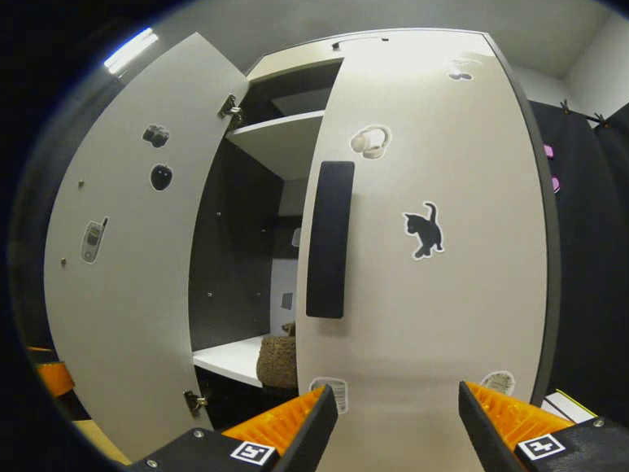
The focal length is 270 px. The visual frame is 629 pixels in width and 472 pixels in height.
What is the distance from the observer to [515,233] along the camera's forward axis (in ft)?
0.635

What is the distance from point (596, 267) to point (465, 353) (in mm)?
771

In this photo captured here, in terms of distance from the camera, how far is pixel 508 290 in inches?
7.21

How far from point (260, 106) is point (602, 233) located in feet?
3.649

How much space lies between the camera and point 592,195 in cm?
50.3

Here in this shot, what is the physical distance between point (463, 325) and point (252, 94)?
63.0 centimetres

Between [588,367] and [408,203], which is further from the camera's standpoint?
[588,367]

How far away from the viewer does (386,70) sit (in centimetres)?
30.2

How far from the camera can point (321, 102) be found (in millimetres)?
585

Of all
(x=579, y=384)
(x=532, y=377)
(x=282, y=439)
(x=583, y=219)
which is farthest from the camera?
(x=583, y=219)

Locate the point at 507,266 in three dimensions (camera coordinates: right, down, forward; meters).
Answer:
(0.175, 0.029, 0.189)

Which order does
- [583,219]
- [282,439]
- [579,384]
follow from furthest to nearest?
[583,219] > [579,384] > [282,439]

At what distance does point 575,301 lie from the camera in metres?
0.454

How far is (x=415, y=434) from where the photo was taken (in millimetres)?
174

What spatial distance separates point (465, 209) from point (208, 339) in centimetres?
48.1

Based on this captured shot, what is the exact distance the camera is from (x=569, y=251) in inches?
20.14

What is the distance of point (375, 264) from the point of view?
0.744 ft

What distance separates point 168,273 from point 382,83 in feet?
1.406

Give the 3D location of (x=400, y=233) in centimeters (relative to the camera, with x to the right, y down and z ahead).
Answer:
(7.8, -0.3, 22.7)

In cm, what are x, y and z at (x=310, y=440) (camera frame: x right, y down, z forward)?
(-1.2, 10.3, 8.4)

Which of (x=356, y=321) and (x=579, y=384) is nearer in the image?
(x=356, y=321)

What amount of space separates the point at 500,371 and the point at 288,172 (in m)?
0.642

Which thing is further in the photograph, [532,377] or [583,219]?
[583,219]
